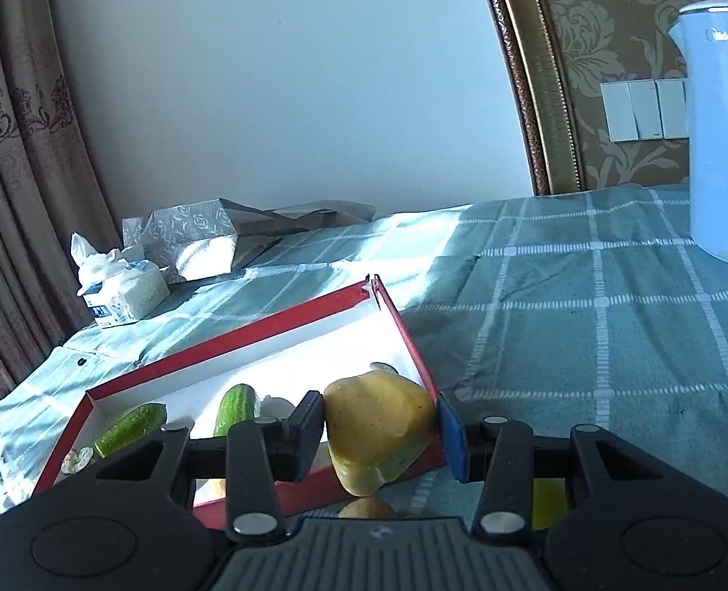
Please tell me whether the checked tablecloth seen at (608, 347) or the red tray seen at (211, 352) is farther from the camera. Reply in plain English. Ranking the checked tablecloth seen at (608, 347) and the red tray seen at (211, 352) by depth, the farther comes out as the red tray.
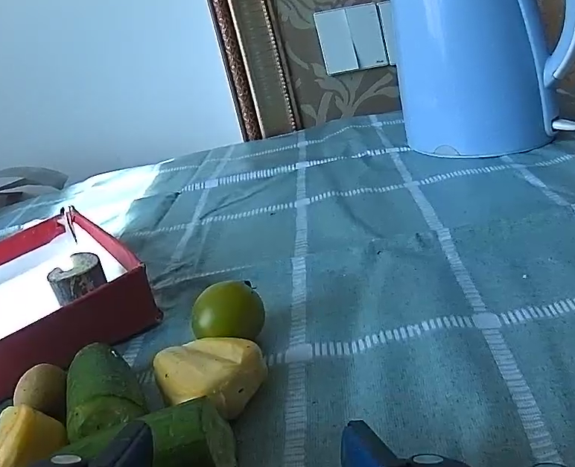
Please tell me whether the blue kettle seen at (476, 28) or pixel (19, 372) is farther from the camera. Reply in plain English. Ranking the blue kettle seen at (476, 28) and pixel (19, 372) by depth, the farther comes out as the blue kettle seen at (476, 28).
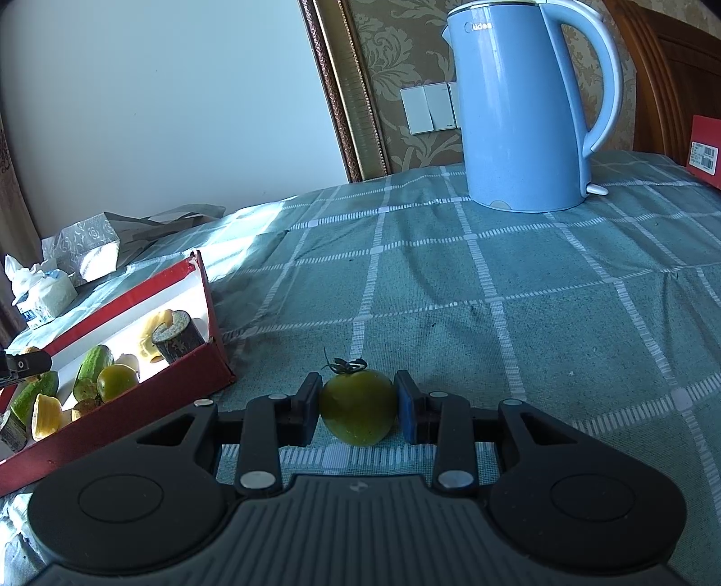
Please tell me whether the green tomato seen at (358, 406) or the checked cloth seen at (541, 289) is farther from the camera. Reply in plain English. Ranking the green tomato seen at (358, 406) and the checked cloth seen at (541, 289) by depth, the farther comes out as the checked cloth.
